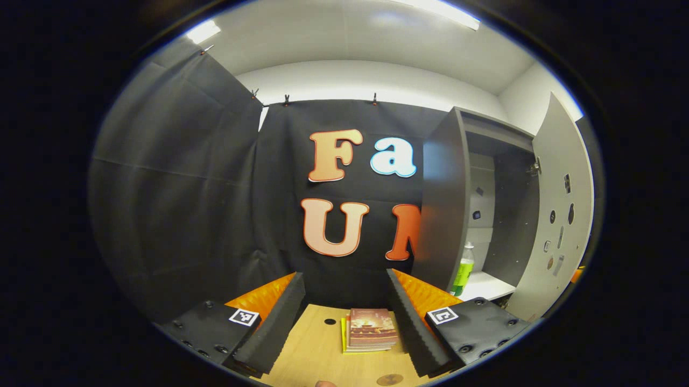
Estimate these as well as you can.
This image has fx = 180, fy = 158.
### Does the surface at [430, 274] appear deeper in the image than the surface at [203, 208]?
no

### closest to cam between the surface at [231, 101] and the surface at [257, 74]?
the surface at [231, 101]

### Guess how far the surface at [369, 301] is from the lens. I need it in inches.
31.3 in

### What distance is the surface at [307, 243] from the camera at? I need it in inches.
35.1 in

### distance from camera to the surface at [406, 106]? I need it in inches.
35.3 in

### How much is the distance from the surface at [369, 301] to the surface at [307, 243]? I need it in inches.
21.1 in

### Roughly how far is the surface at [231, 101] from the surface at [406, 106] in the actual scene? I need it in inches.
40.3 in

